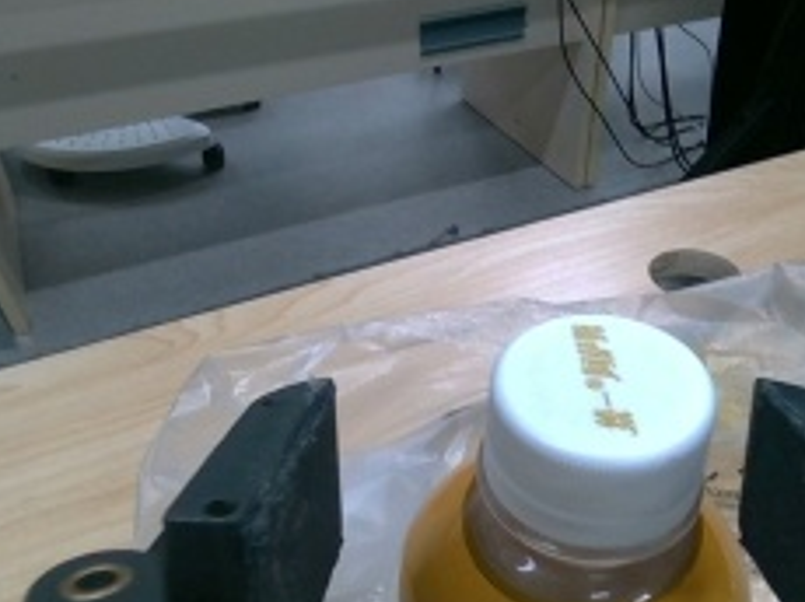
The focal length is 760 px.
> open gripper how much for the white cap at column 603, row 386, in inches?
Around 1.1 in
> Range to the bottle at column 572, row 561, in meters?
Around 0.102 m
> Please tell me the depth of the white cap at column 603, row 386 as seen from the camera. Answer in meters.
Around 0.098 m
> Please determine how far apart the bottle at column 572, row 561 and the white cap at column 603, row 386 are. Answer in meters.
Around 0.024 m
